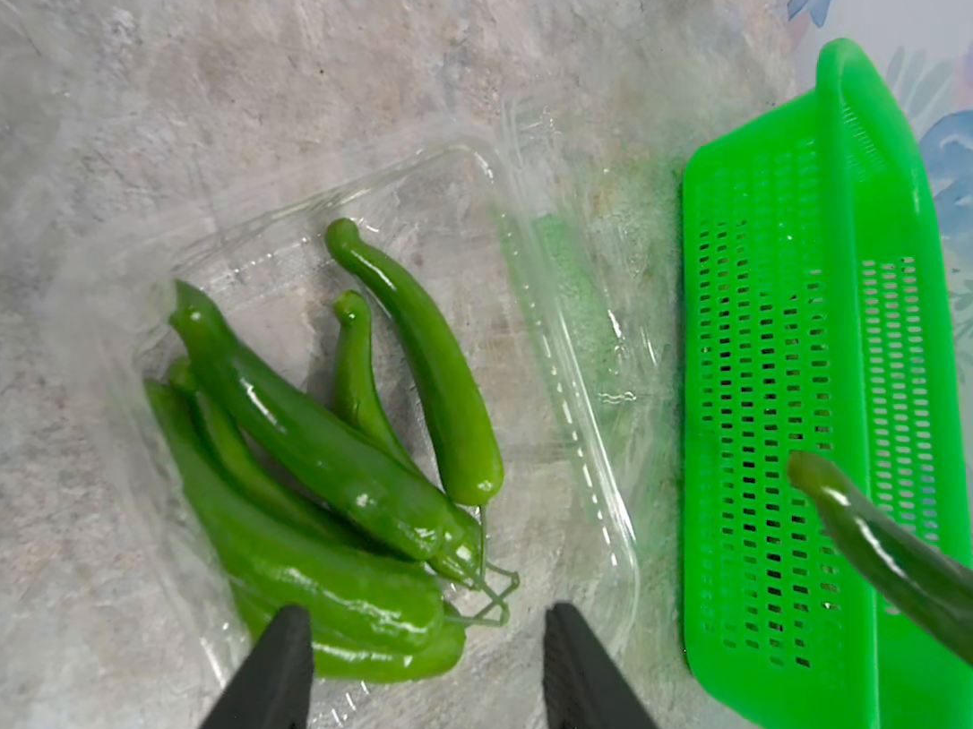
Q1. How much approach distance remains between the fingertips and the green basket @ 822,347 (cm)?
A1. About 18.0 cm

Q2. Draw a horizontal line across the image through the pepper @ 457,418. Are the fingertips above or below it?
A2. Below

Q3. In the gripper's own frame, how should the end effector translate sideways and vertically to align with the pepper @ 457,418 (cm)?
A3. Right by 0.9 cm and down by 4.1 cm

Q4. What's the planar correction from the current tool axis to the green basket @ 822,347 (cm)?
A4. Right by 18.6 cm and down by 6.6 cm

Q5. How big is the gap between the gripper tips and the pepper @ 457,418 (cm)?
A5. About 10.8 cm

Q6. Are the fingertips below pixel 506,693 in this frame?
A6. No

